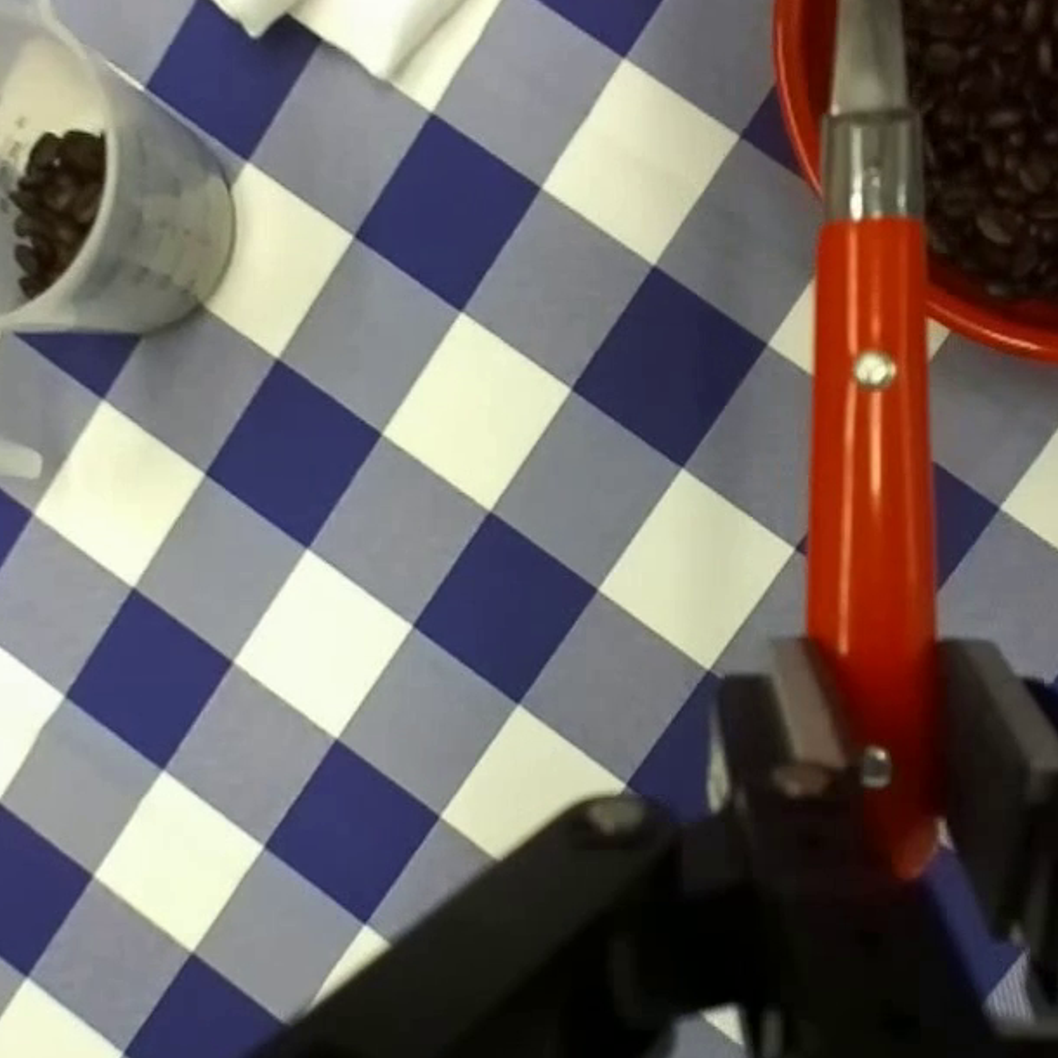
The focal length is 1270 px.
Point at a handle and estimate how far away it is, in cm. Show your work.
Position in the image: (869, 609)
Opposite edges: (809, 549), (933, 546)
Size in pixels = sqrt((933 - 809)^2 + (549 - 546)^2) = 124 px
True size ≈ 1.6 cm
Depth = focal length * true size / size in pixels = 1270 * 1.6 / 124 = 16.4 cm
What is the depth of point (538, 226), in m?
0.375
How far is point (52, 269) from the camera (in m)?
0.380
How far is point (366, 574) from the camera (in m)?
0.391
